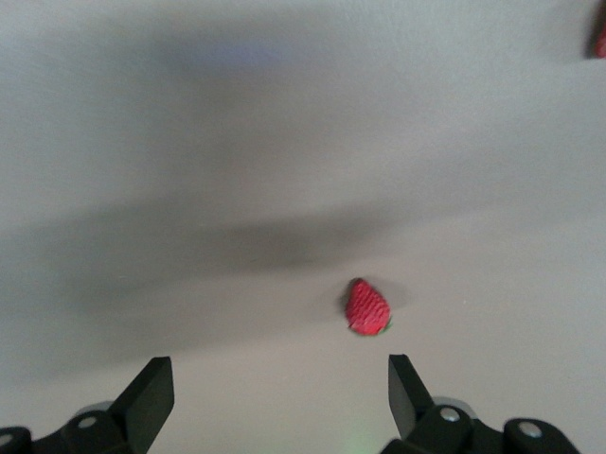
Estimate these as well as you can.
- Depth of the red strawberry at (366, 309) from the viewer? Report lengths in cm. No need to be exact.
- About 24 cm.
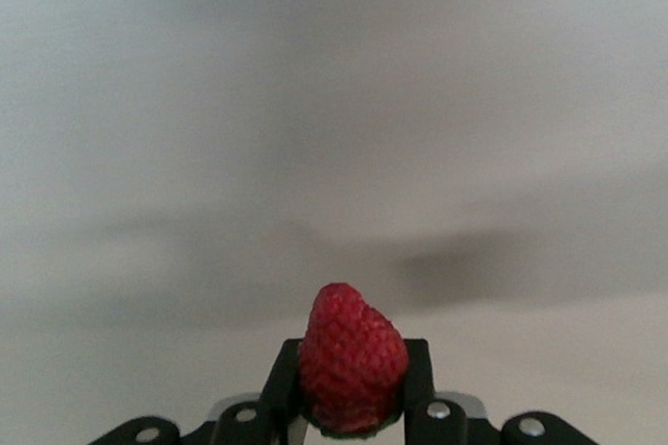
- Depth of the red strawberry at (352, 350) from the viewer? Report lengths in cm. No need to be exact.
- About 13 cm.
